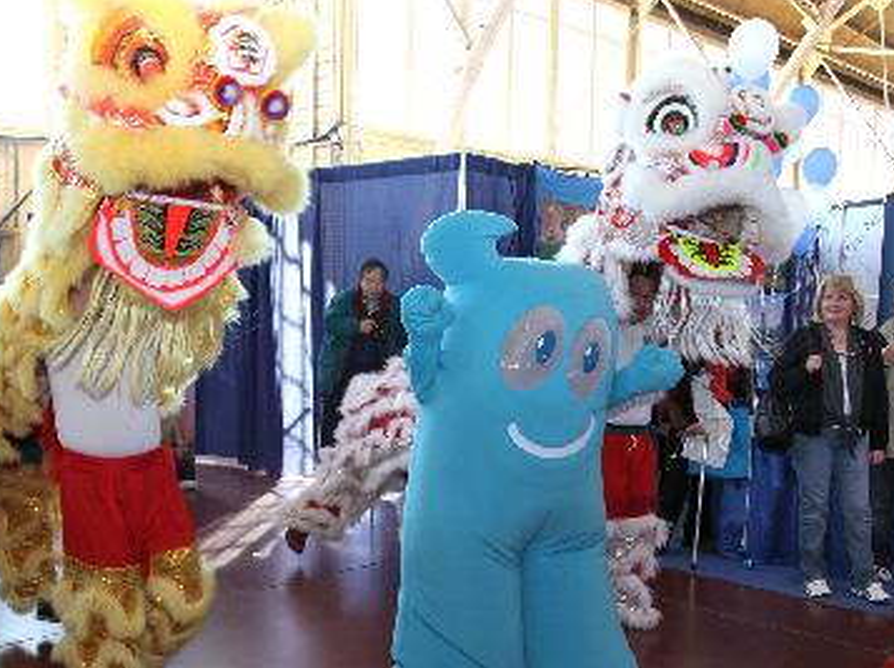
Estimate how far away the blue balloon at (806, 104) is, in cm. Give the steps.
Edge pixels: (795, 86), (817, 113)
Actual size ≈ 28.5 cm
Size in the image = √((817 − 795)² + (113 − 86)²) = 35 px
Focal length ≈ 1030 px
Distance = focal length × actual size ÷ size in the image = 1030 × 28.5 ÷ 35 = 838.7 cm
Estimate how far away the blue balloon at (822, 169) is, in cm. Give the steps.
Edge pixels: (821, 146), (821, 187)
Actual size ≈ 32.9 cm
Size in the image = 187 − 146 = 41 px
Distance = focal length × actual size ÷ size in the image = 1030 × 32.9 ÷ 41 = 826.5 cm
